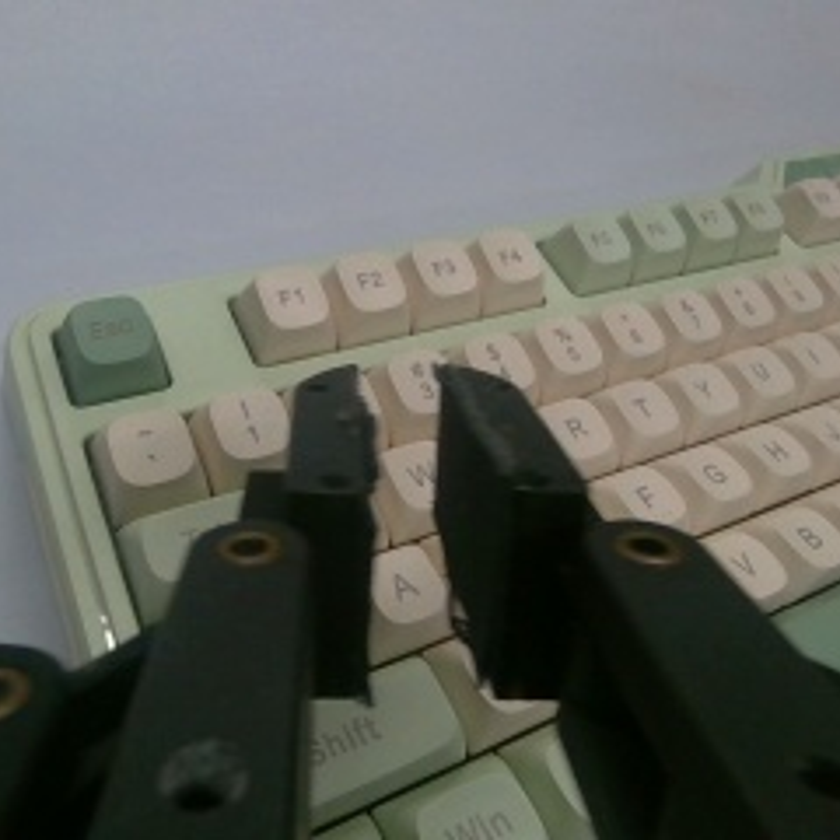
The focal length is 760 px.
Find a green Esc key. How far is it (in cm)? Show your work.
Location: (110, 348)
Edge pixels: (56, 361), (158, 337)
Size in the image = √((158 - 56)² + (361 - 337)²) = 105 px
Real size ≈ 2.1 cm
Distance from the camera = focal length · real size / size in the image = 760 · 2.1 / 105 = 15.2 cm
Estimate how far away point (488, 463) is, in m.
0.08
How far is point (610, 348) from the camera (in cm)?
17.3
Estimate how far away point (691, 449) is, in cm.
16.1
